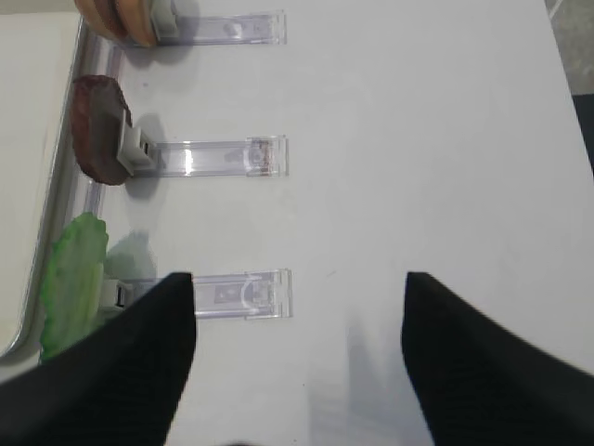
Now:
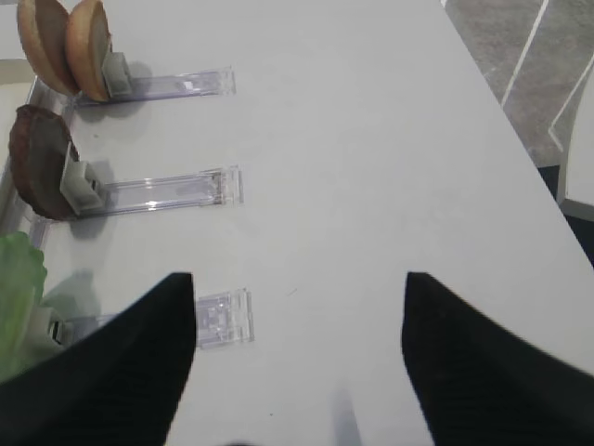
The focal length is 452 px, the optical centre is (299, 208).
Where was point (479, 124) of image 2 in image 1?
[541, 106]
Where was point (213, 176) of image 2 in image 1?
[260, 144]
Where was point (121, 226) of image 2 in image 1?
[172, 189]
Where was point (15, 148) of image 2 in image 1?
[76, 128]
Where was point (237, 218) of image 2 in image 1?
[281, 193]
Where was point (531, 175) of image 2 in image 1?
[583, 172]
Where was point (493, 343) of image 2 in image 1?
on the gripper
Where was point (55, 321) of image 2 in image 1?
[118, 287]
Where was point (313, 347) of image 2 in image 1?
[344, 329]
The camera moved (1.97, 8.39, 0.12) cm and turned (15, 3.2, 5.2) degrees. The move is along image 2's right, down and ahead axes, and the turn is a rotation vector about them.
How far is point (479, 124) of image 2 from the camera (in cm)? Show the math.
In image 1: (541, 106)
Lens distortion: small
Corrected for the turn = (541, 106) rotated by (-15, -3.2, -5.2) degrees = (499, 208)
Shift in y = 208 - 124 = 84 px
Pixels from centre = 208 - 208 = 0 px
Depth = (focal length · move down - pixels from centre · move ahead) / shift = (452 · 8.39 - 0 · 0.12) / 84 = (3792.28 - 0) / 84 = 3792.28 / 84 = 45.1 cm
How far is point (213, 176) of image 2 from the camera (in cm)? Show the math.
In image 1: (260, 144)
Lens distortion: small
Corrected for the turn = (260, 144) rotated by (-15, -3.2, -5.2) degrees = (234, 268)
Shift in y = 268 - 176 = 92 px
Pixels from centre = 268 - 208 = 60 px
Depth = (focal length · move down - pixels from centre · move ahead) / shift = (452 · 8.39 - 60 · 0.12) / 92 = (3792.28 - 7.2) / 92 = 3785.08 / 92 = 41.1 cm
